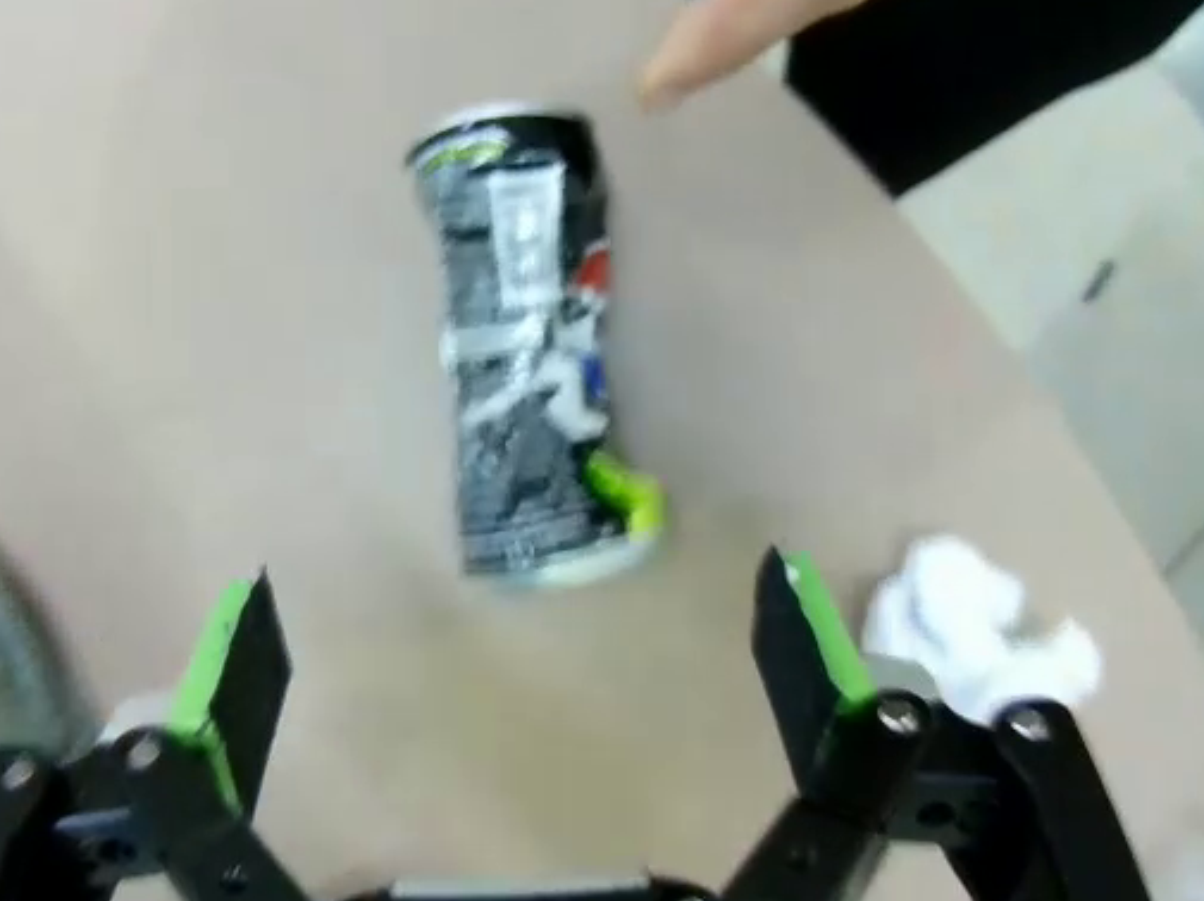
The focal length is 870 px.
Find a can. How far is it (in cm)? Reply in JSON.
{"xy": [520, 344], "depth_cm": 20.1}
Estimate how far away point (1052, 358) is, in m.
1.099
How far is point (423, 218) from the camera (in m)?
0.252
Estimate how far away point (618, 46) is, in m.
0.255
